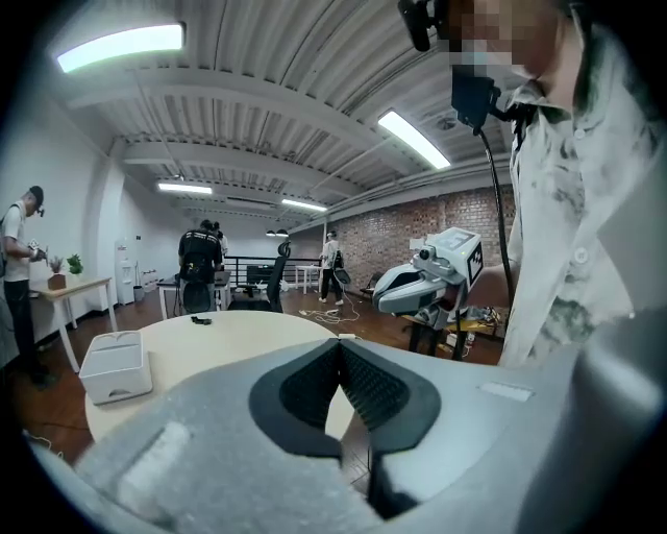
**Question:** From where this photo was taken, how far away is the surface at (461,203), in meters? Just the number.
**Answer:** 2.170

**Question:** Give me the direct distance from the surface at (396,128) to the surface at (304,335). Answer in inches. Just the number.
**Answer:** 72.3

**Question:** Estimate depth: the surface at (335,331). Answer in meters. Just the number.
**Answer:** 2.318

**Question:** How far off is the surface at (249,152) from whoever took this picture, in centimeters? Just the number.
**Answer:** 236.8

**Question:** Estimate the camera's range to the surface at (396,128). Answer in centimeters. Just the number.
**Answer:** 116.5

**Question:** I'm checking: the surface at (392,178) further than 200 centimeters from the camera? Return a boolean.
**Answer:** true

